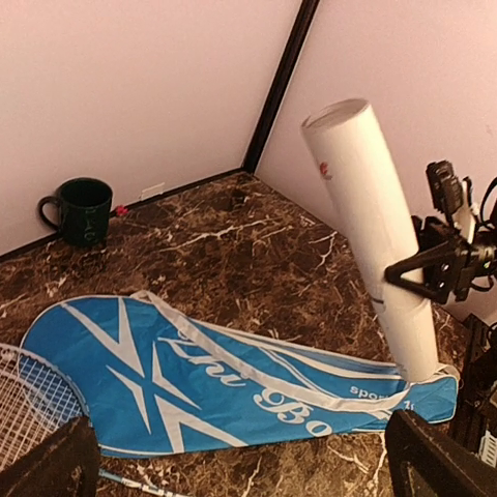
(1) If I want the fingers aimed exactly at the white tube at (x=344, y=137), how do I shift them without going forward? [mm]
Solution: 84 mm right, then 61 mm up
(2) Distance of the white tube from the lens? [mm]
Solution: 268 mm
